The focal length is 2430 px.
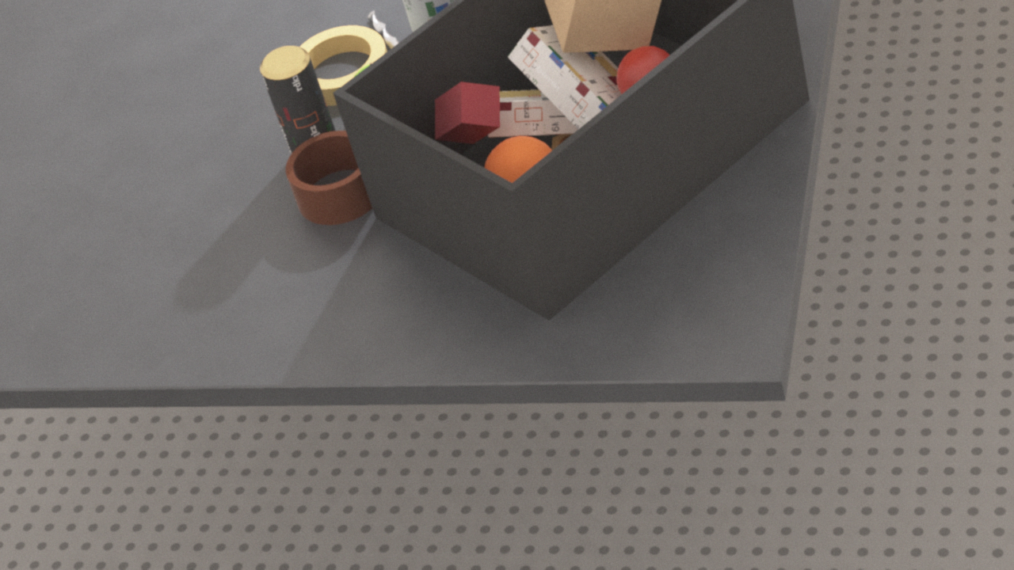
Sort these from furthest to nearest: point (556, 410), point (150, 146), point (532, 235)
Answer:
point (556, 410)
point (150, 146)
point (532, 235)

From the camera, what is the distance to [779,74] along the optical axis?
2.428m

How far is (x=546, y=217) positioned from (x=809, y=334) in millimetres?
990

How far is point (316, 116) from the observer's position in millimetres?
2524

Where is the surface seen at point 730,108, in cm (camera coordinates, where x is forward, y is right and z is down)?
(239.4, 22.0, -17.5)

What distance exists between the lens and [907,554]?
2888mm

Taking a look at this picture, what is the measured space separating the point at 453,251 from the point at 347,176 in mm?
208

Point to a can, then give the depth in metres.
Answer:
(295, 95), 2.496 metres

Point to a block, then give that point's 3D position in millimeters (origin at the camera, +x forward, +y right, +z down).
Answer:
[467, 112], at (2392, -39, -170)

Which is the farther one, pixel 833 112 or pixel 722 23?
pixel 833 112

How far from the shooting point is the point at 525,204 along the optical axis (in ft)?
7.344

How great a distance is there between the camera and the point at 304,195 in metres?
2.483

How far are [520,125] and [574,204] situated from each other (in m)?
0.186

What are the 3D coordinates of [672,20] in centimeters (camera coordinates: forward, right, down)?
(256.7, 17.6, -27.9)

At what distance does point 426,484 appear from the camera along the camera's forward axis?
3135 mm

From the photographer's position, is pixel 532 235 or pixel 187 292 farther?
pixel 187 292

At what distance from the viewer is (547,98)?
8.016 ft

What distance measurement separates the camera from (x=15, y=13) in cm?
290.3

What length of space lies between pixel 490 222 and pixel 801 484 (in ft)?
2.817
